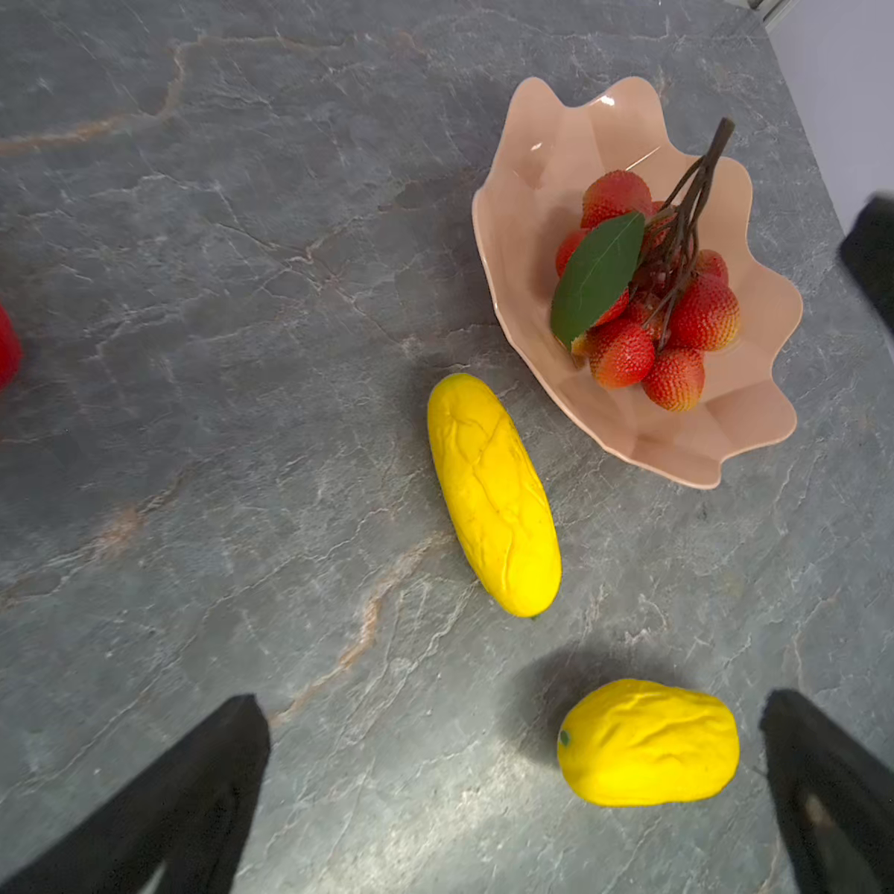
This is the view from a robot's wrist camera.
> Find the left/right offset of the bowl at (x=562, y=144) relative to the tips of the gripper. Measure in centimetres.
Probably 4.3 centimetres to the right.
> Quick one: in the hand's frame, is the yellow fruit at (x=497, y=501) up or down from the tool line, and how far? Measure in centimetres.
Go 4.6 centimetres down.
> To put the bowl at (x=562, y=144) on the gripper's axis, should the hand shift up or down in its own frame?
The gripper should go up.
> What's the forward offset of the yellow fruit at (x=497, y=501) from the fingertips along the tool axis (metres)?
Estimated 0.144 metres.
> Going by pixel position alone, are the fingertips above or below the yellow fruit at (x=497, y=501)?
In the photo, the fingertips are below the yellow fruit at (x=497, y=501).
